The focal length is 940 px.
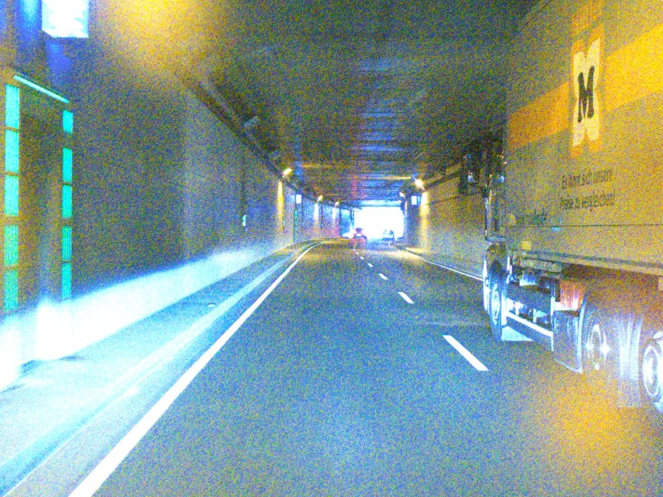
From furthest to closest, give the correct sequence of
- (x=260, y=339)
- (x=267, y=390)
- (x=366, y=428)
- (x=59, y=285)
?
1. (x=260, y=339)
2. (x=59, y=285)
3. (x=267, y=390)
4. (x=366, y=428)

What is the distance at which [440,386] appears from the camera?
9.15m

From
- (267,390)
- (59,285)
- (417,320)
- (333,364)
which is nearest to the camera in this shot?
(267,390)

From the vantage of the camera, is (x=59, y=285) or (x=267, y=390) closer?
(x=267, y=390)

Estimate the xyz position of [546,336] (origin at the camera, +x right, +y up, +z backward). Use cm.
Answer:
(233, -91, -1019)

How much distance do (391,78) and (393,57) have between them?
99.3 inches

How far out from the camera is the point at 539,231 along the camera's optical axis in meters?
10.5

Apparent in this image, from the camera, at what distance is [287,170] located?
167 feet

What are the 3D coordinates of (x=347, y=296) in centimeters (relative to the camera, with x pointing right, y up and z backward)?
(34, -99, -2033)

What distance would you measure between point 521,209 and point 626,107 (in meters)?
4.03

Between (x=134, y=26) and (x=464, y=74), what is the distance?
9.58 meters

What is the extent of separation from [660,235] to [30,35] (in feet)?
17.6

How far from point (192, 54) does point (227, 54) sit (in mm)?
1855

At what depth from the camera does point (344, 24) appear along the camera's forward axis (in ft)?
49.7

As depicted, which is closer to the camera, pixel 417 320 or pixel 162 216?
pixel 162 216

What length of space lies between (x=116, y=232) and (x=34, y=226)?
10.3ft

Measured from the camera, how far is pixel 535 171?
10593mm

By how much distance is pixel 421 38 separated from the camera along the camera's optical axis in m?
16.2

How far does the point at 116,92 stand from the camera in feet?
37.0

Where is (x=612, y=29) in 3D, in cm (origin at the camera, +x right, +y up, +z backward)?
(235, 175, -780)

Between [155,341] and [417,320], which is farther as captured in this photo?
[417,320]

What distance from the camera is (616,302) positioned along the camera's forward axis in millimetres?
7845

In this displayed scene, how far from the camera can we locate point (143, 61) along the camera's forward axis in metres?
12.8
